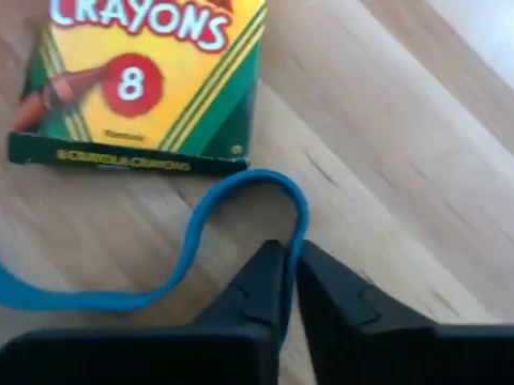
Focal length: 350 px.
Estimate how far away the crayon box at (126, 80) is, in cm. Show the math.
Physical size ≈ 6.0 cm
Endpoints: (27, 75), (254, 88)
Size in pixels = √((254 - 27)² + (88 - 75)²) = 227 px
Distance = focal length · physical size / size in pixels = 350 · 6.0 / 227 = 9.3 cm
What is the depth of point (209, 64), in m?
0.09
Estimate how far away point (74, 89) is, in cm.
9.0
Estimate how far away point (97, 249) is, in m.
0.10
